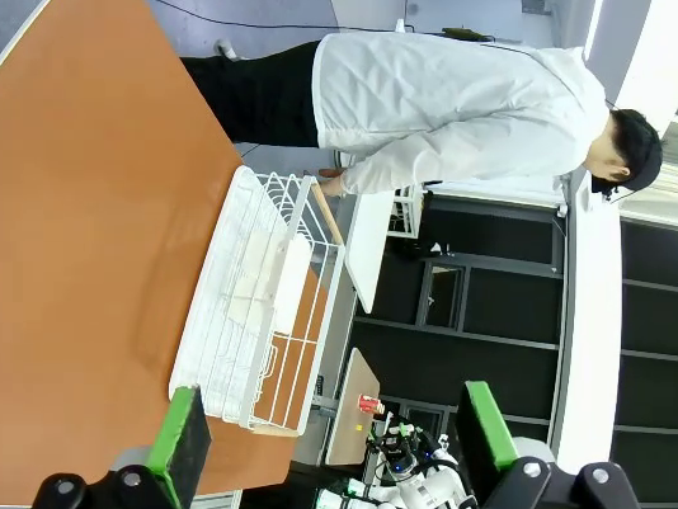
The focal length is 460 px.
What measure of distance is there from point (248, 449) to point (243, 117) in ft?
2.587

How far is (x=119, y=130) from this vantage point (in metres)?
0.484

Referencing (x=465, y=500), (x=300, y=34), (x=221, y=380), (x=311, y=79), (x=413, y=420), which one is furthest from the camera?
(x=413, y=420)

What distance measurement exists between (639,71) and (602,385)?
3.442 m

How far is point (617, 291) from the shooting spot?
4.939 m

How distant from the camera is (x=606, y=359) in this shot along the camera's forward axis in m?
4.630

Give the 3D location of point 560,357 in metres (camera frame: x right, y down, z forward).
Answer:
(2.584, 1.177, 4.847)

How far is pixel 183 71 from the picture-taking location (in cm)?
58.7

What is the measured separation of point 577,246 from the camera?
5.330 metres

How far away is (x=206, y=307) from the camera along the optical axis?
716mm

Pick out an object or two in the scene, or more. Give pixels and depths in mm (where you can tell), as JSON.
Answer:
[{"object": "wire rack", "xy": [239, 326]}, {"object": "table", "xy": [50, 210], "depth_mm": 399}]

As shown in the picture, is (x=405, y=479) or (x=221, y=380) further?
(x=405, y=479)

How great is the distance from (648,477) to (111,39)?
5689 mm

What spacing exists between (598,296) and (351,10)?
4230 millimetres

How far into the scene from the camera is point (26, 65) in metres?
0.335

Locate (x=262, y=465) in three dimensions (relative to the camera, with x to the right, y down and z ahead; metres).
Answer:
(-0.186, 0.514, 1.033)

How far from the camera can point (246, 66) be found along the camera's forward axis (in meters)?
1.082

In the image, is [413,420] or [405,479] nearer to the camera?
[405,479]
